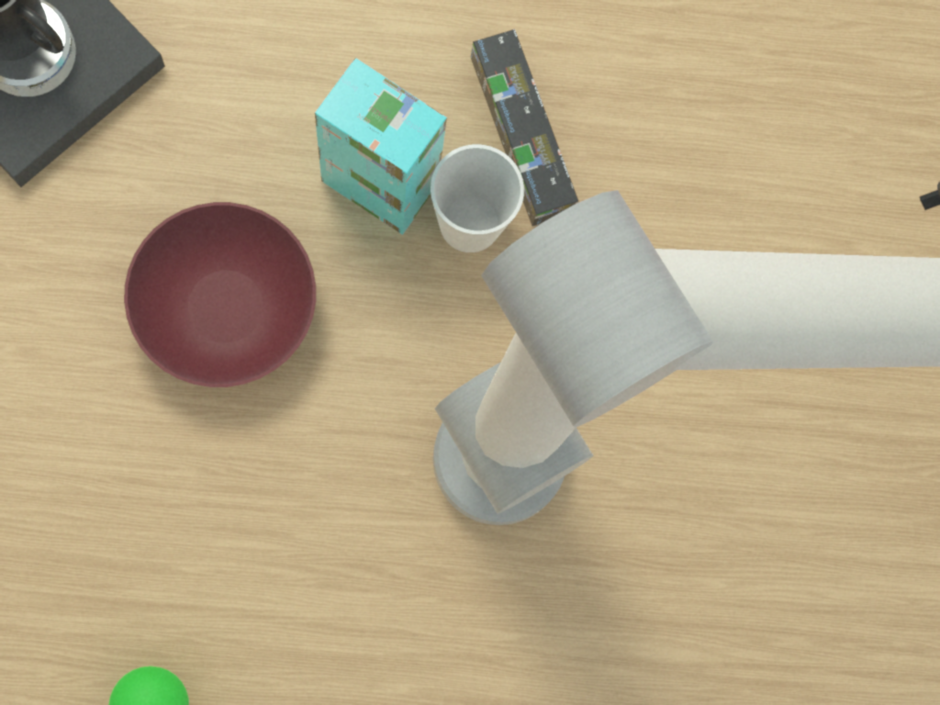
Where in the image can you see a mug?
[26, 29]

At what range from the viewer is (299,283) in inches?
56.08

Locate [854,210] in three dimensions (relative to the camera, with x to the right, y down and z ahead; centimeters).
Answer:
(36.2, -13.4, 149.9)

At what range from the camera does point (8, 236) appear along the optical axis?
1445 mm

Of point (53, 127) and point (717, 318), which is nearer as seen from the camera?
point (717, 318)

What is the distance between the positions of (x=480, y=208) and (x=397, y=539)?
0.314 meters

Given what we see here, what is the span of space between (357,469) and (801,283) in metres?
0.607

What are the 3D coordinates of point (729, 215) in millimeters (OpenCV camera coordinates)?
(243, -129, 1491)

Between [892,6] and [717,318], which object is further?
[892,6]

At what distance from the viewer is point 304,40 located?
1.500 m

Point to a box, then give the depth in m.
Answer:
(378, 145), 1.293 m

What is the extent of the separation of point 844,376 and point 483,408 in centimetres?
44.6

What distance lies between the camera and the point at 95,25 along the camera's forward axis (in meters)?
1.458

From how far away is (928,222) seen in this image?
59.12 inches

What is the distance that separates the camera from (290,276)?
4.700ft

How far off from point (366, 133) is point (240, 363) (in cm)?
25.7

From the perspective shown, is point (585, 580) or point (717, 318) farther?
point (585, 580)

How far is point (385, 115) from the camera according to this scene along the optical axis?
1298 millimetres

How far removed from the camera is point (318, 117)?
130.0cm
